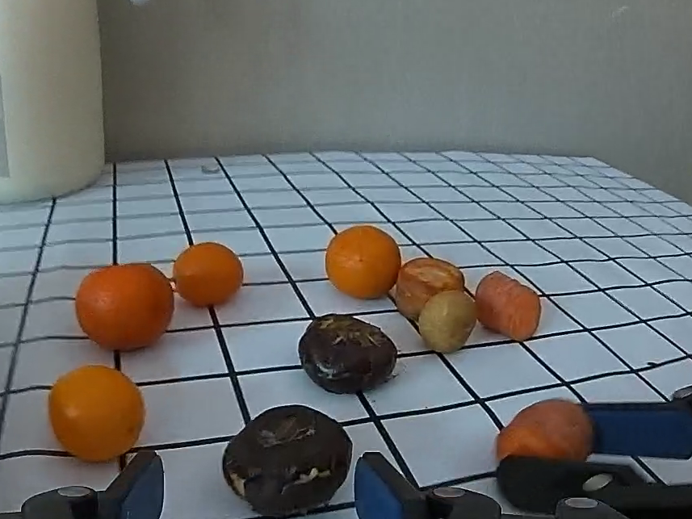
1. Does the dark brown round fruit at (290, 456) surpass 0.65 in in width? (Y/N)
Y
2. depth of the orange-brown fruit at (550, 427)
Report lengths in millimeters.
Looks like 180 mm.
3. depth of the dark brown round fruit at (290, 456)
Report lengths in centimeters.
17.5 cm.
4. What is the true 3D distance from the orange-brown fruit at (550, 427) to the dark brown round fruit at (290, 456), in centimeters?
The distance is about 8.6 cm.
